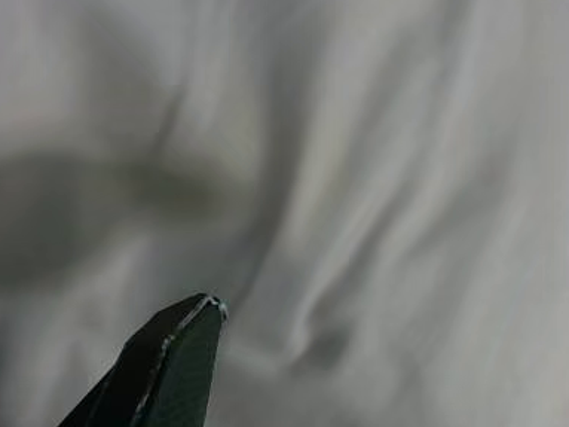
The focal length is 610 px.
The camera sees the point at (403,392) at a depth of 0.161 m.
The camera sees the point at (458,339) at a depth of 0.165 m.
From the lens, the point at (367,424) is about 0.161 m away.
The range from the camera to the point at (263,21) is 0.140 m.
